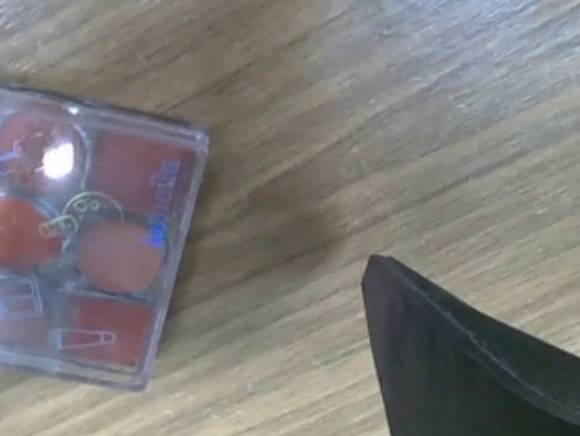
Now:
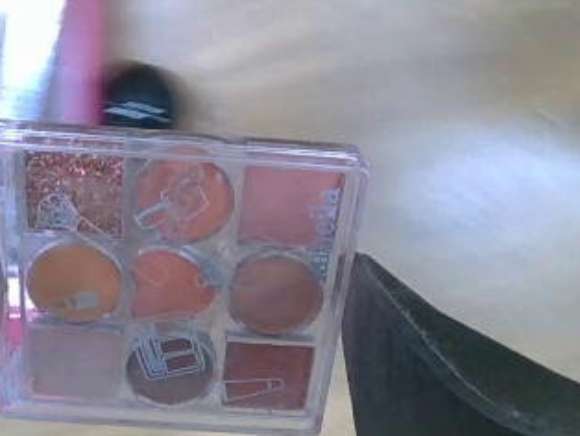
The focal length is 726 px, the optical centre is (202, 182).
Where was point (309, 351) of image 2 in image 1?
moved
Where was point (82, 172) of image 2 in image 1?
moved
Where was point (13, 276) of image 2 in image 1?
moved
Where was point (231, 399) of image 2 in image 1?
moved
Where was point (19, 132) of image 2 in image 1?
moved
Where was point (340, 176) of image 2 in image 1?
moved
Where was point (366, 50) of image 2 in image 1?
out of view
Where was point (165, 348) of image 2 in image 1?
moved
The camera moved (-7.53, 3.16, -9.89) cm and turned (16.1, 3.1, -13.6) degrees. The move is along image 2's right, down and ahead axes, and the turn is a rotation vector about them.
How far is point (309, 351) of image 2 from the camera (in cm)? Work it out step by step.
Same point in image 1: it moved, so can't triangulate
Depth ≈ 14.4 cm
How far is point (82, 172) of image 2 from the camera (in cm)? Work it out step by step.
Same point in image 1: it moved, so can't triangulate
Depth ≈ 12.9 cm
